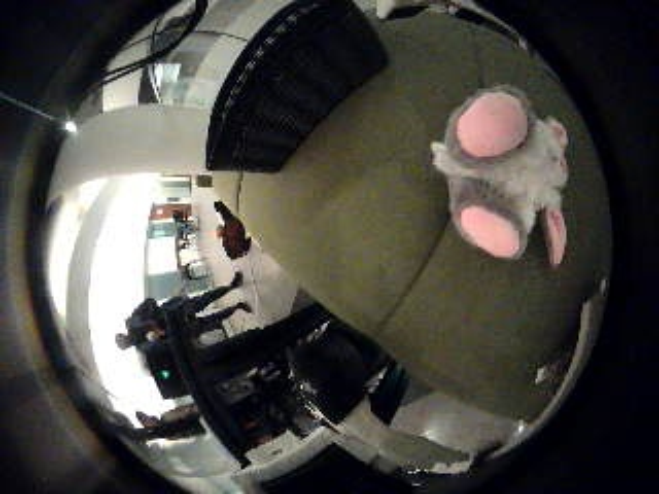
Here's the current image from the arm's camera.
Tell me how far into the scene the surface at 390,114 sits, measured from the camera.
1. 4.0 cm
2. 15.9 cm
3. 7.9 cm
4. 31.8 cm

2.

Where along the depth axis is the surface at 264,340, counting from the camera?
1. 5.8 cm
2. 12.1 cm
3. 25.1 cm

3.

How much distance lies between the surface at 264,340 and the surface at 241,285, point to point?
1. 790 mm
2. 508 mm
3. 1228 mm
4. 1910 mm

4.

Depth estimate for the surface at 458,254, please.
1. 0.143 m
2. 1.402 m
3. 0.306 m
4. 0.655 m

1.

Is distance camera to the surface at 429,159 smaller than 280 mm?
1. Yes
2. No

1.

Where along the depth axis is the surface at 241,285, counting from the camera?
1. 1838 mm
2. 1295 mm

1.

